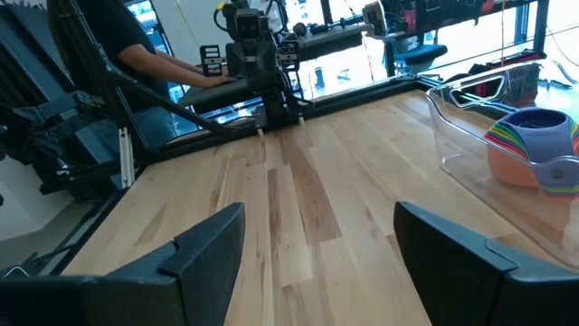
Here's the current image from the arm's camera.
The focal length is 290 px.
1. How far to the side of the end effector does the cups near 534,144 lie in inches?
right: 9.7
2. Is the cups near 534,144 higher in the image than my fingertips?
yes
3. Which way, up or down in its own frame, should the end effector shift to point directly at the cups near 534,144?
down
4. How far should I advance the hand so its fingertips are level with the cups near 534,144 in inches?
8.1
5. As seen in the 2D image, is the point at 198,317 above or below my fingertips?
below
